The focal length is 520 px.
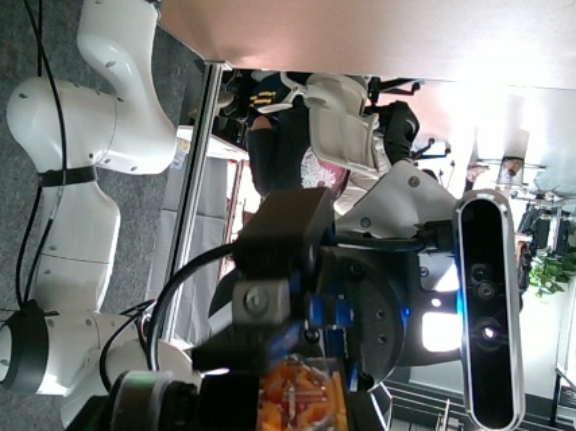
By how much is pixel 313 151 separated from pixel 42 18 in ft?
4.430

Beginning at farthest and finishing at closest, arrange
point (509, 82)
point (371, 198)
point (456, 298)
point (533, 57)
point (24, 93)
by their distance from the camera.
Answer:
point (509, 82) > point (533, 57) > point (24, 93) > point (371, 198) > point (456, 298)

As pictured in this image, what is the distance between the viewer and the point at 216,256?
28.3cm

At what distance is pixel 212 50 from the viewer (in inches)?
54.97

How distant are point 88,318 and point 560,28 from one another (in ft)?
3.118

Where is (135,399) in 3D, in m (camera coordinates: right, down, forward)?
(-0.040, 0.048, 0.135)

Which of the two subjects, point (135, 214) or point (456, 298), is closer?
point (456, 298)

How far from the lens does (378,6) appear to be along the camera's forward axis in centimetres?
100.1

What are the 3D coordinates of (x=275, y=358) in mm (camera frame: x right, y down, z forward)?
(-4, 40, 147)

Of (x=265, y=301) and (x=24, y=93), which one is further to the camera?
(x=24, y=93)

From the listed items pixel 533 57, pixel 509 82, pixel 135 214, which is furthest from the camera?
pixel 135 214

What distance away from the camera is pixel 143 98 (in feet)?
2.603

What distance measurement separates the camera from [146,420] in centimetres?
13.1

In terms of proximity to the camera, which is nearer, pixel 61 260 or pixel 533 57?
pixel 61 260

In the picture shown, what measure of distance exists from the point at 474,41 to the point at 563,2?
213 millimetres

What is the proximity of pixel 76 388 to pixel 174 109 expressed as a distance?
100.6cm

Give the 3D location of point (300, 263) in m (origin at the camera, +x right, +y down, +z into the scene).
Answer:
(0.004, 0.015, 0.166)

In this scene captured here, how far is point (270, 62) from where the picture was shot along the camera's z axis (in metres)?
1.425

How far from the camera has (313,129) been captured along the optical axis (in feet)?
7.325

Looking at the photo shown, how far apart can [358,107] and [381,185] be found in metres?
2.266

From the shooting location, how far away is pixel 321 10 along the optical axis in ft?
3.465

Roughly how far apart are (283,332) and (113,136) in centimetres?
64.4

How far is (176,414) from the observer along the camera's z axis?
0.443ft
